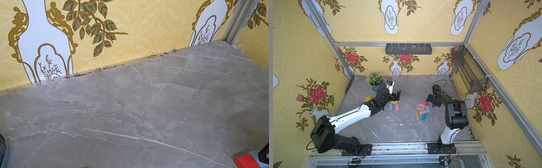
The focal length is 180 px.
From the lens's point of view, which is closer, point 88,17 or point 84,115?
point 84,115

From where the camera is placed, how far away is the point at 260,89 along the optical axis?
530 millimetres

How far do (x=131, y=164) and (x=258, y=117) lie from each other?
13.11 inches

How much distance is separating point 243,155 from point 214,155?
59 millimetres

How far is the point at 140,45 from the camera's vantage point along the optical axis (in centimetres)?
58.7

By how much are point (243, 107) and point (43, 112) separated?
0.493 meters

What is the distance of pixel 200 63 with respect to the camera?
0.596 meters

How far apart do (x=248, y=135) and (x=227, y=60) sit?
10.91 inches

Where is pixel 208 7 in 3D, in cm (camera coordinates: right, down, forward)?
(23.8, -23.1, 63.3)

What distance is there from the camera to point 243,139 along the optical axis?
402 millimetres

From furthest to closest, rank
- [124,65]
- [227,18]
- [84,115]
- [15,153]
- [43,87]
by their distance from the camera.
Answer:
1. [227,18]
2. [124,65]
3. [43,87]
4. [84,115]
5. [15,153]

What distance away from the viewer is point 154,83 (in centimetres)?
50.3

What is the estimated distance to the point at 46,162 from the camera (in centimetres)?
30.9

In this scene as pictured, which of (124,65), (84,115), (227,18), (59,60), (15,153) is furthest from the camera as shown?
(227,18)

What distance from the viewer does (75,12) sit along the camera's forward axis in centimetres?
43.0

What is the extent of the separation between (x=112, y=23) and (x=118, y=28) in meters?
0.026

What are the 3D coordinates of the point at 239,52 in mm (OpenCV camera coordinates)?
(360, -97, 668)

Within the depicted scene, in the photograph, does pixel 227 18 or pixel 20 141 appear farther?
pixel 227 18

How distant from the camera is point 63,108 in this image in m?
0.406

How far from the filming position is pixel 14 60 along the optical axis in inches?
16.53

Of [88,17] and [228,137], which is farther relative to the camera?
[88,17]

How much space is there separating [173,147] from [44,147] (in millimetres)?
264

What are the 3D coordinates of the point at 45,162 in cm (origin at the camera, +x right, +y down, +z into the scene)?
(-17.1, 14.1, 31.0)
